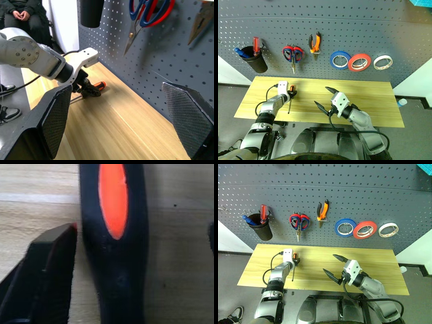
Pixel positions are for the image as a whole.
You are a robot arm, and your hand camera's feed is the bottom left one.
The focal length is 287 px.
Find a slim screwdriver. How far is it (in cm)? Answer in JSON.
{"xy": [114, 241], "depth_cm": 9.6}
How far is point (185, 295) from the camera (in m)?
0.113
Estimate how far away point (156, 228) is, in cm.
12.0
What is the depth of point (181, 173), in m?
0.128
